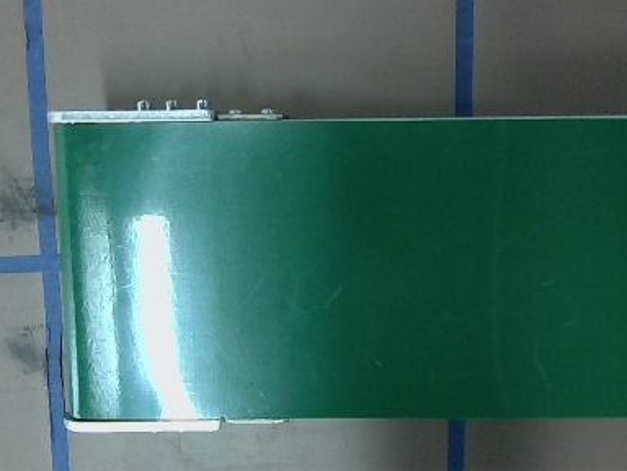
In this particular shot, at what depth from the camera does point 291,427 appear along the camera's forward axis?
18.03 inches

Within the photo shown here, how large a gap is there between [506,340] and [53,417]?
0.898 ft

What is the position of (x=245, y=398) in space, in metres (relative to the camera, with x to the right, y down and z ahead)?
(-0.035, 0.083, 0.384)

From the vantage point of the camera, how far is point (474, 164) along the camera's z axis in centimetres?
37.1

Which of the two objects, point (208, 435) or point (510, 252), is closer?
point (510, 252)

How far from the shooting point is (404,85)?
0.433m

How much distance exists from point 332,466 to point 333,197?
18.3cm

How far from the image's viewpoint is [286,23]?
429 millimetres

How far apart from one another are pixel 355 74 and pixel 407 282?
12.9cm

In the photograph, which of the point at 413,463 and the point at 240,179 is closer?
the point at 240,179

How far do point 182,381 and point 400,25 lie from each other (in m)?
0.230

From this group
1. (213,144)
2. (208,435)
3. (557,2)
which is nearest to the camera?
(213,144)

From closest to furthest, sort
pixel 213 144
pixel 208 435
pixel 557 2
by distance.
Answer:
pixel 213 144
pixel 557 2
pixel 208 435

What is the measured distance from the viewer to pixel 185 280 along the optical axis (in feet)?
1.241

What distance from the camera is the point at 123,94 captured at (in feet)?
1.424

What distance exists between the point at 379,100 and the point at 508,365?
164mm

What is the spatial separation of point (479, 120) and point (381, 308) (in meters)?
0.104

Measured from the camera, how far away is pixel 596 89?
0.434 metres

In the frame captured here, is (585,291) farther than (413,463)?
No

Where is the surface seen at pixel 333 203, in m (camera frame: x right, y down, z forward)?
(0.010, -0.016, 0.374)

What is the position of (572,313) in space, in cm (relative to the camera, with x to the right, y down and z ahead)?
(13.0, 3.9, 38.0)

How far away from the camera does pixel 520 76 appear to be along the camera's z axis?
0.433m

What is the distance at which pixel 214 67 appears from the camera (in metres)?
0.432
